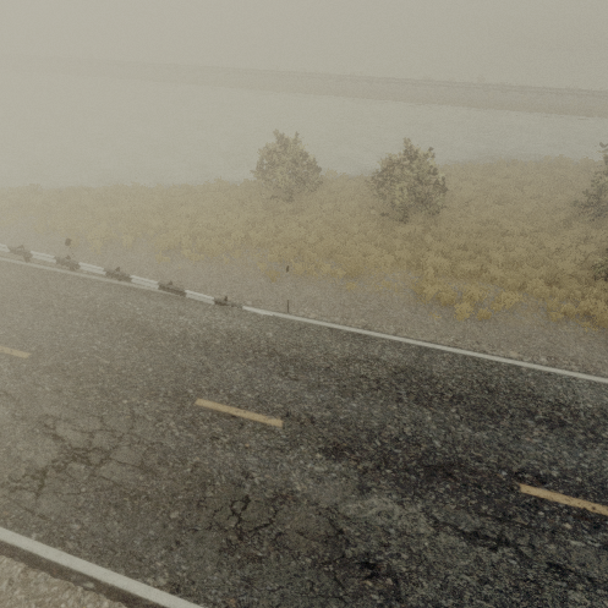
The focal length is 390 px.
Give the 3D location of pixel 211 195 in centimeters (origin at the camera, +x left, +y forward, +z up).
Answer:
(459, 1874, 541)

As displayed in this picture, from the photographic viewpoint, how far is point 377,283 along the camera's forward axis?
13879 millimetres

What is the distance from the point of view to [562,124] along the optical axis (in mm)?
28335

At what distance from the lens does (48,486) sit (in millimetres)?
8434

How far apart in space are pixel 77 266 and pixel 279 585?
37.7 ft

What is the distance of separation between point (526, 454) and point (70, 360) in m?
11.6

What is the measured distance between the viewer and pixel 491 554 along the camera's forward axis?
7672mm

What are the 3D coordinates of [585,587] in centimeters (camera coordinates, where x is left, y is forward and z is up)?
(-486, 735, -487)

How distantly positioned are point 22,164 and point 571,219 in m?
29.7

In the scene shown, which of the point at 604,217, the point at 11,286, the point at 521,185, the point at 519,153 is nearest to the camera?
the point at 11,286

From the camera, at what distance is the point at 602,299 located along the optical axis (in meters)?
13.0

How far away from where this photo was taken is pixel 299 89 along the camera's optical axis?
113 feet

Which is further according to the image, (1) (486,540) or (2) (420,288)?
(2) (420,288)

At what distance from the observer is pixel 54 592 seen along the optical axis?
732cm

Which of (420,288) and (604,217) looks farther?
(604,217)

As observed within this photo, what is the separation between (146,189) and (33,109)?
23.8m

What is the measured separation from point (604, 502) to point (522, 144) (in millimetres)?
23358

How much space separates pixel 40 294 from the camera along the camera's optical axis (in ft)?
42.2

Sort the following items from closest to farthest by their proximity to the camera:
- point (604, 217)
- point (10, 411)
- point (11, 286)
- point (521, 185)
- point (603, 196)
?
point (10, 411)
point (11, 286)
point (603, 196)
point (604, 217)
point (521, 185)

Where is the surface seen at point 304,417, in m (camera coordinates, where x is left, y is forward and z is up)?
(0.02, 9.63, -2.67)

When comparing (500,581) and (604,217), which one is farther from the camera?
(604,217)

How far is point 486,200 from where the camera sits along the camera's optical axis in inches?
708
